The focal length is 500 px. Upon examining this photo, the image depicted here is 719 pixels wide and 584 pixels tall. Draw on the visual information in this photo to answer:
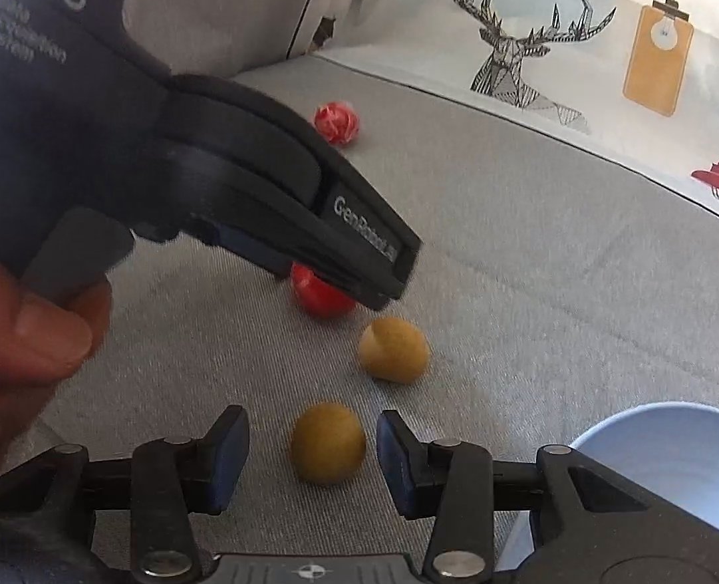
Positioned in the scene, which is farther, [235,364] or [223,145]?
[235,364]

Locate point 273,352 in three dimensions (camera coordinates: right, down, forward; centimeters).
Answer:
(-3.6, 2.6, 20.7)

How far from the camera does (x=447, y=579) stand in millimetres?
55

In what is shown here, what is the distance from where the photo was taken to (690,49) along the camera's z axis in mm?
382

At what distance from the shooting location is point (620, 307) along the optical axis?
0.26 meters

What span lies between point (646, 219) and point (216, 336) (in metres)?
0.31

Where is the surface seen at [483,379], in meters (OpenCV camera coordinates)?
(0.054, 0.038, 0.212)

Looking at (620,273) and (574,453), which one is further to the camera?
(620,273)

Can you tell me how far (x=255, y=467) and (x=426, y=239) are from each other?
0.528ft

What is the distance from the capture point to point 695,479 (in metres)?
0.17

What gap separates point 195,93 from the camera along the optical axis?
8.0 centimetres

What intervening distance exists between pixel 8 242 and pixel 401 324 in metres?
0.15

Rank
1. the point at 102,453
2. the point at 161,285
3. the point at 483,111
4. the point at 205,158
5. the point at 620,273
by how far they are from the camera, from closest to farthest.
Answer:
1. the point at 205,158
2. the point at 102,453
3. the point at 161,285
4. the point at 620,273
5. the point at 483,111

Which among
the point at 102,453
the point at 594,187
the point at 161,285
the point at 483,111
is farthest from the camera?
the point at 483,111

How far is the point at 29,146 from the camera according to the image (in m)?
0.07

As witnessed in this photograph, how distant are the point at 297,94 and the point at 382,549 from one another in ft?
1.13

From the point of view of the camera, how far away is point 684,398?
21.3 centimetres

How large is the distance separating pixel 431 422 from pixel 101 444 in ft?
0.42

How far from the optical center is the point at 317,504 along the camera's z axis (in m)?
0.16

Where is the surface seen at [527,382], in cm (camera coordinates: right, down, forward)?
(7.5, 4.0, 21.2)

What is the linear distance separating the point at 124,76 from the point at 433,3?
1.674ft

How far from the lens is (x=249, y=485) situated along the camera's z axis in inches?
6.45

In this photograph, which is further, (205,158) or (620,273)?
(620,273)
